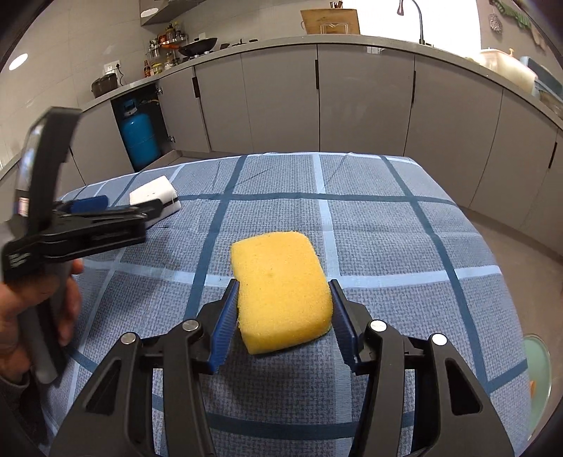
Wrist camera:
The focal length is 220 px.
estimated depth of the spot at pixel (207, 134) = 134.0 centimeters
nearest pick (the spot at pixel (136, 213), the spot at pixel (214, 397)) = The spot at pixel (214, 397)
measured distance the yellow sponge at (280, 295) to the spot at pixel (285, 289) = 0.4 centimeters
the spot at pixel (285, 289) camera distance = 11.2 centimeters
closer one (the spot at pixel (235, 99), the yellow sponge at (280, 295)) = The yellow sponge at (280, 295)
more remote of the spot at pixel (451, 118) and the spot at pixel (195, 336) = The spot at pixel (451, 118)
